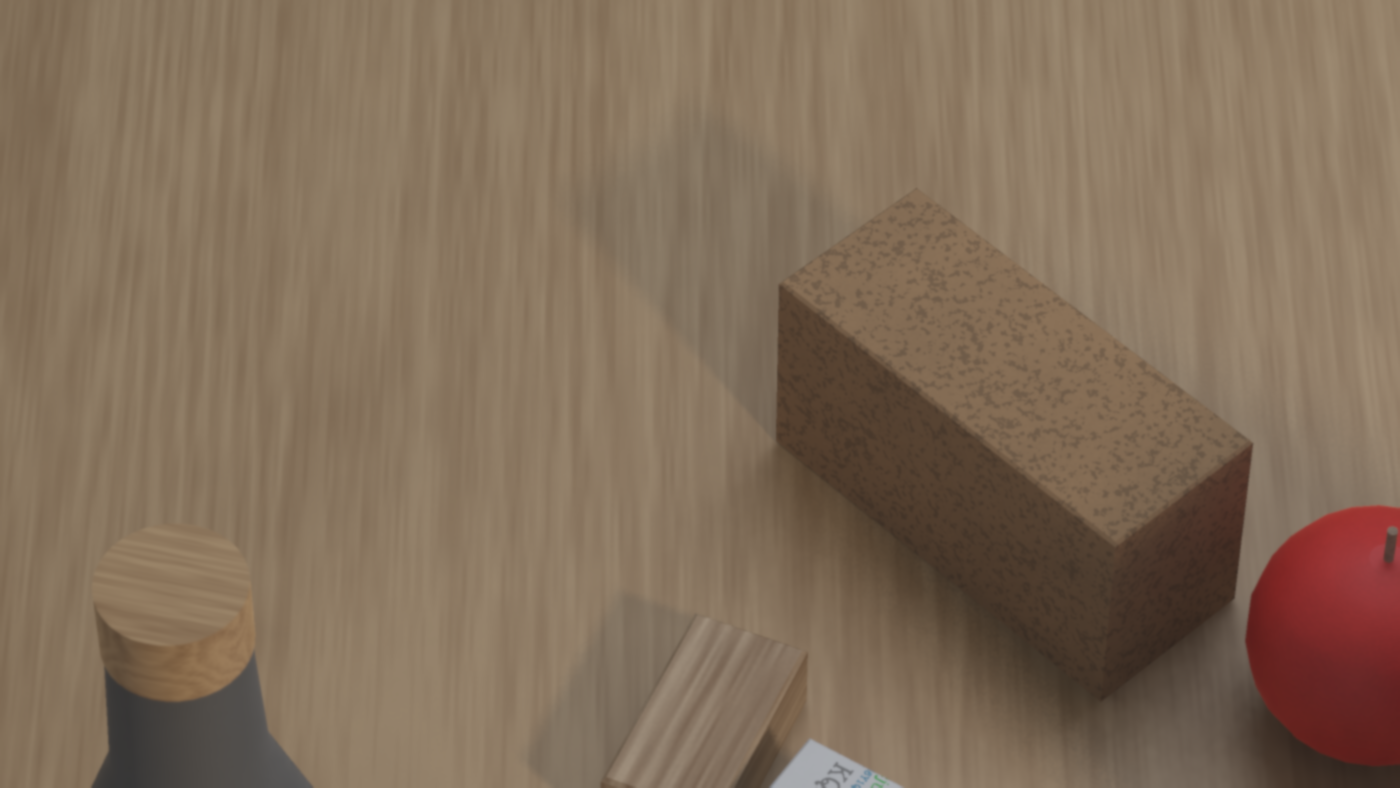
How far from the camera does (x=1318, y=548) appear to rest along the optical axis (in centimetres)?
127.0

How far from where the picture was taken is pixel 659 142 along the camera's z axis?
1.430 metres

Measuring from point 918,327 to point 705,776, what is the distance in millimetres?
124

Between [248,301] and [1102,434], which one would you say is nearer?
[1102,434]

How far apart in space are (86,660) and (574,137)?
210mm

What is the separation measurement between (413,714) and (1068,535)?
0.537 feet

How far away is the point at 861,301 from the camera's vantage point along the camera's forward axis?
1.312 m

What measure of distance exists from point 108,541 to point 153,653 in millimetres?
318

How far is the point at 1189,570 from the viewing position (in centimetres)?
129.9

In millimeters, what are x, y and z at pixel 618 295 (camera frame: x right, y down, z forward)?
(-21, -25, 1394)

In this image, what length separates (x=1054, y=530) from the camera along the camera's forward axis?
127.9 centimetres

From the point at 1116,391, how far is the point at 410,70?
0.817ft

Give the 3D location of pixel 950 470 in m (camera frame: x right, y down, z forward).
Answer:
(0.060, 0.018, 1.302)

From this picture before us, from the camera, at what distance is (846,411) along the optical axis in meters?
1.325

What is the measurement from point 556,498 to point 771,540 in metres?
0.055

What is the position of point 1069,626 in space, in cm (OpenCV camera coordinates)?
(8.8, 5.5, 129.8)

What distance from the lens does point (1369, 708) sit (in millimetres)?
1259

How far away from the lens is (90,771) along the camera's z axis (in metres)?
1.293

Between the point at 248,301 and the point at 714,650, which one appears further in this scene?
the point at 248,301

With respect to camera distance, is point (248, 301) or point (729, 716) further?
point (248, 301)

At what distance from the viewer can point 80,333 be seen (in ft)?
4.544
